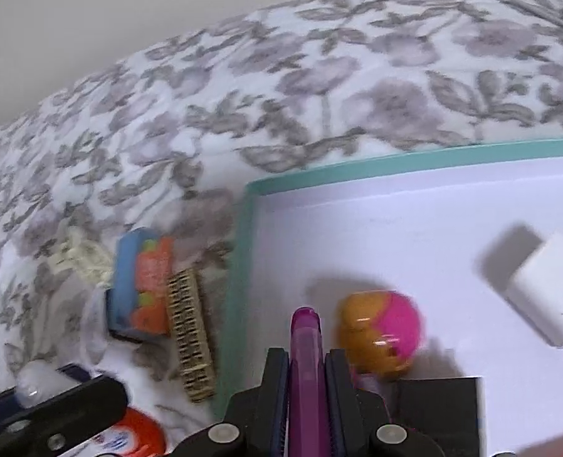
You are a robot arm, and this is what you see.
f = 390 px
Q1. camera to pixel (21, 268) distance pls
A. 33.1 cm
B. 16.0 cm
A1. A

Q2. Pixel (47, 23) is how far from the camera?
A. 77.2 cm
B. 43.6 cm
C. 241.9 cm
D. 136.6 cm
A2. B

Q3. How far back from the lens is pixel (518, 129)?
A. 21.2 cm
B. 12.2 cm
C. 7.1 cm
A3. A

